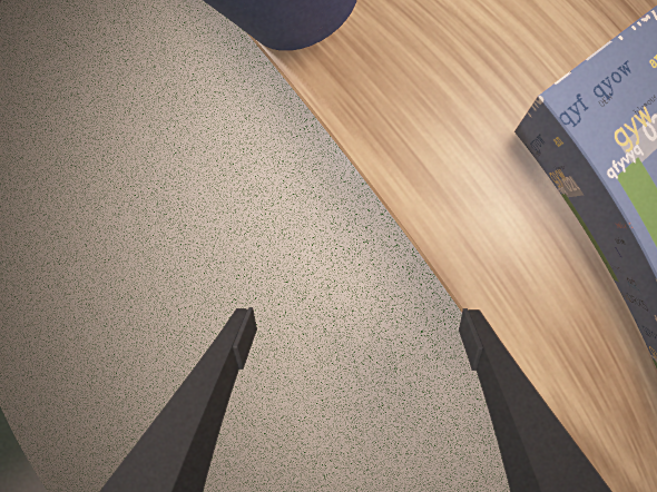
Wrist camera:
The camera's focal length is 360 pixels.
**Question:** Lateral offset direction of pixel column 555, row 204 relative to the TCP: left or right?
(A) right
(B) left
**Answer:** (A) right

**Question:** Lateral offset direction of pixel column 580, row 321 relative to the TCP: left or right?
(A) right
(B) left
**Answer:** (A) right

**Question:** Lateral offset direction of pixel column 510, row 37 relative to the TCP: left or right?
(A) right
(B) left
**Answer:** (A) right

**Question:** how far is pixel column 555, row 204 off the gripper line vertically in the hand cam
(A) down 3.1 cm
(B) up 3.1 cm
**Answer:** (B) up 3.1 cm

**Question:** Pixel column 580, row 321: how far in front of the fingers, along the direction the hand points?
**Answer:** 1.8 cm

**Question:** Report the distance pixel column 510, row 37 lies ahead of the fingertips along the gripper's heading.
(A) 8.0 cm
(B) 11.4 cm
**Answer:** (A) 8.0 cm

